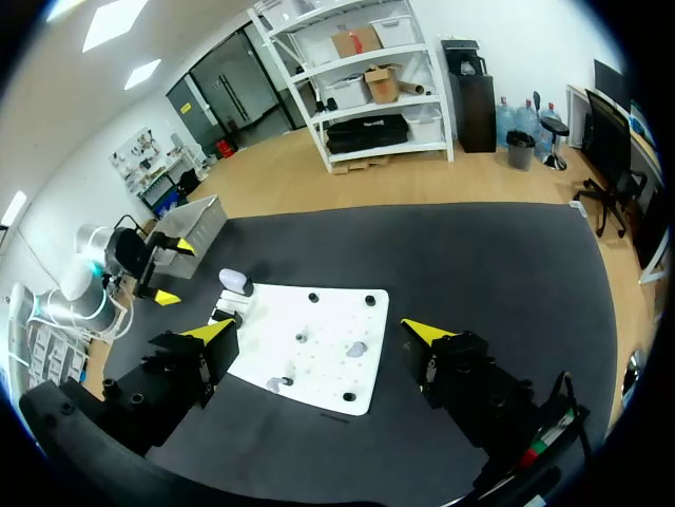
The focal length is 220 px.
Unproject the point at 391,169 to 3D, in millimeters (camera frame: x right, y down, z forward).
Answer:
(576, -658, 1784)

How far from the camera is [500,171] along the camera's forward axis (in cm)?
129.0

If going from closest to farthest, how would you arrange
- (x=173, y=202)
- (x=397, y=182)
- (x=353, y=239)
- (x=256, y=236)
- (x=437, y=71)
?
(x=353, y=239) → (x=256, y=236) → (x=437, y=71) → (x=397, y=182) → (x=173, y=202)

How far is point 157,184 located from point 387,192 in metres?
3.901

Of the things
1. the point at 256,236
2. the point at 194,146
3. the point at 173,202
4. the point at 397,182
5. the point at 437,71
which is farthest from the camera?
the point at 194,146

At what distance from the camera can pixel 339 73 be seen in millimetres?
1602

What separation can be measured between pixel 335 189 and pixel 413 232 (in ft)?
5.272

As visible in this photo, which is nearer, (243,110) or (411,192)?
(411,192)

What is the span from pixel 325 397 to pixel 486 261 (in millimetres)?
269

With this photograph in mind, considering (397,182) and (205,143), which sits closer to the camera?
(397,182)

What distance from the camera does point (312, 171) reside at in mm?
2248

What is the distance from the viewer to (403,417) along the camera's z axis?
0.562ft

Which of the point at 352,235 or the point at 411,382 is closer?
the point at 411,382

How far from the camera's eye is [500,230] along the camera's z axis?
0.857 ft

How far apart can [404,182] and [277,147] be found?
7.867 feet

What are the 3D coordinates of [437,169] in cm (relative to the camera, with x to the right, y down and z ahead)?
(91.1, -62.1, 157.4)

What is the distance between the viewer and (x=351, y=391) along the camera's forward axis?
208 mm

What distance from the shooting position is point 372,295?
0.280 metres

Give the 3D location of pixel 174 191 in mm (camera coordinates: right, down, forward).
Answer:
(-2563, -930, 3114)

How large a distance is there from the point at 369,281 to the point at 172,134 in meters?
4.925

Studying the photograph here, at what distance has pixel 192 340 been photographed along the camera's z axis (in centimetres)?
7.0

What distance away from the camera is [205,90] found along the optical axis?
301.7 cm

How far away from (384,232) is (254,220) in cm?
33.0
